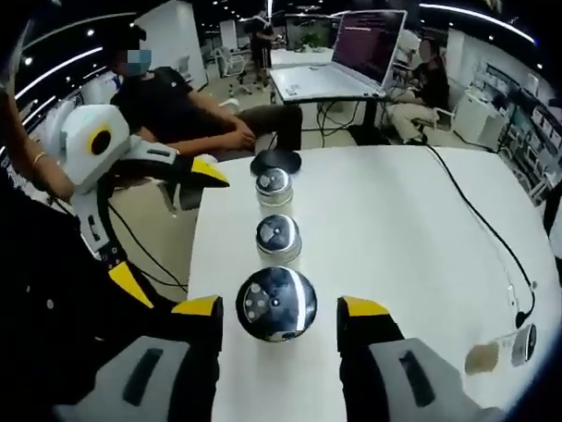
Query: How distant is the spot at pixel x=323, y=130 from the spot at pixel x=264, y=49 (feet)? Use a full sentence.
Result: distance from the spot at pixel x=264, y=49 to the spot at pixel x=323, y=130 is roughly 6.7 feet
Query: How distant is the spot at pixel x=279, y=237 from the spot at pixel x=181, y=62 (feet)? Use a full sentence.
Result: distance from the spot at pixel x=181, y=62 to the spot at pixel x=279, y=237 is roughly 12.6 feet
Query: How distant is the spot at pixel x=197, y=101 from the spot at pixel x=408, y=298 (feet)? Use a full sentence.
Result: distance from the spot at pixel x=408, y=298 to the spot at pixel x=197, y=101 is roughly 3.4 feet
